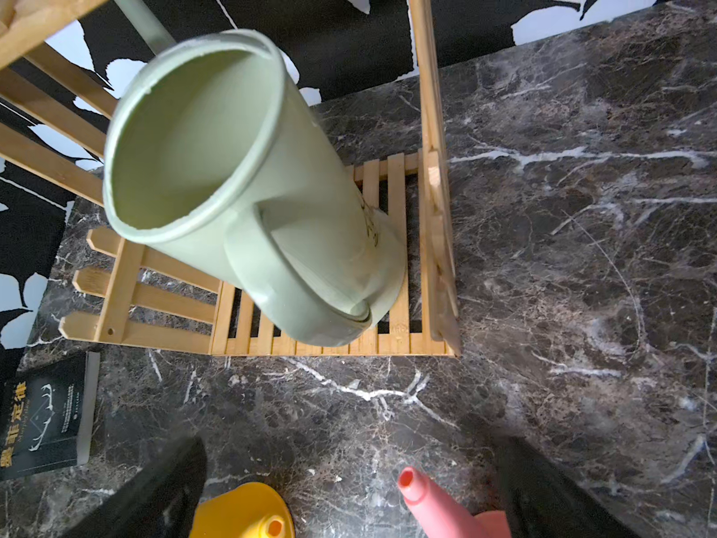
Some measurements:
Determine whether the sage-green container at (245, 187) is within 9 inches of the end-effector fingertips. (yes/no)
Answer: Yes
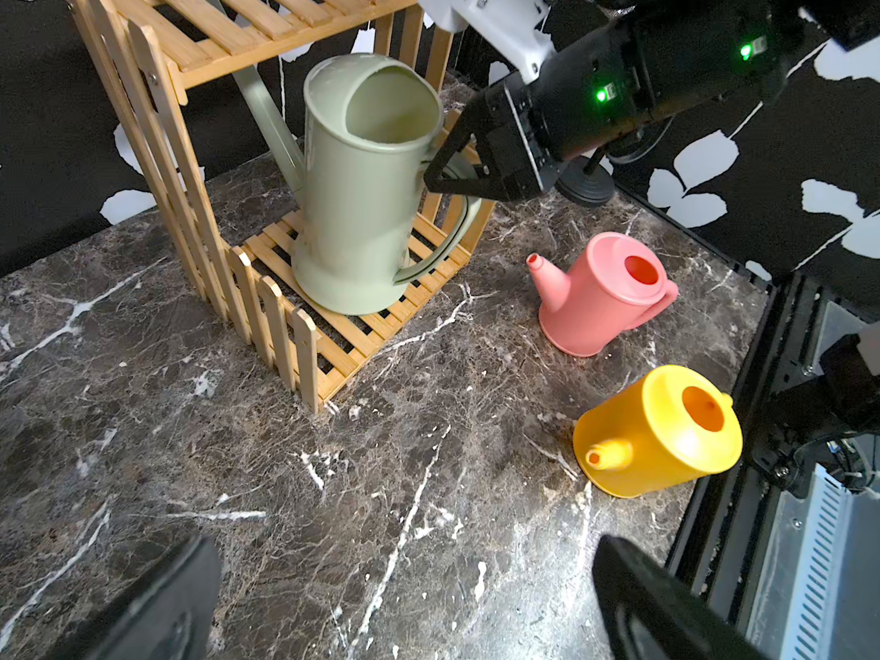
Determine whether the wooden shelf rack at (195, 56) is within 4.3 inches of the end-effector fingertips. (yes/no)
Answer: No
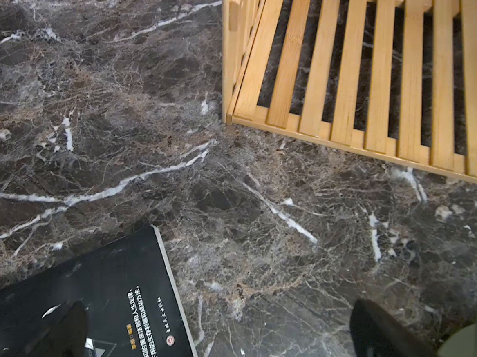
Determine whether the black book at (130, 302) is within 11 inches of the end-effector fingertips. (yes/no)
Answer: Yes
